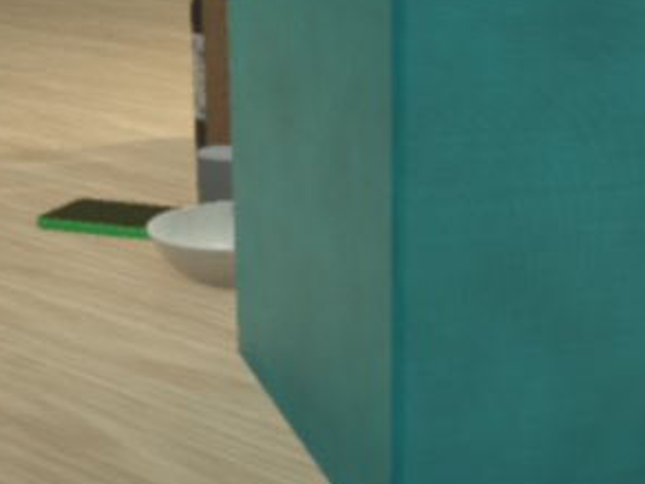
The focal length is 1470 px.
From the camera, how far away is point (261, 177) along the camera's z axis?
30.84 inches

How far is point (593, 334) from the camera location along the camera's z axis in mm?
611

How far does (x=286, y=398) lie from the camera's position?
77.6cm

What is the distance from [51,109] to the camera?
1.584m

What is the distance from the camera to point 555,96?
576 millimetres

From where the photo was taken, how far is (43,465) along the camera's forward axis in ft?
2.421

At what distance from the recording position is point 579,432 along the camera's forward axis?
0.622m

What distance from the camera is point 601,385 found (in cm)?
61.9
